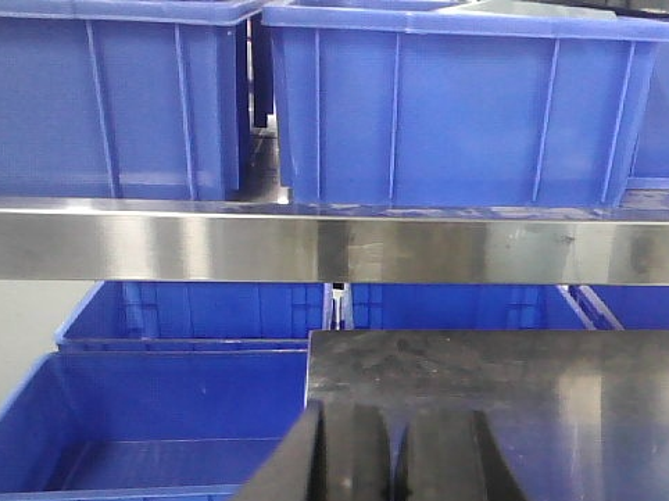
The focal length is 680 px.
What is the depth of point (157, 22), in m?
0.53
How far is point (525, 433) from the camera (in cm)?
47.4
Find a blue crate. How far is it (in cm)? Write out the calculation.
Position in the image: (414, 104)
Edges: (278, 102), (644, 102)
Size in the image = 644 − 278 = 366 px
Real size ≈ 32.5 cm
Distance from the camera = focal length × real size ÷ size in the image = 680 × 32.5 ÷ 366 = 60.4 cm
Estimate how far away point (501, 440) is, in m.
0.47
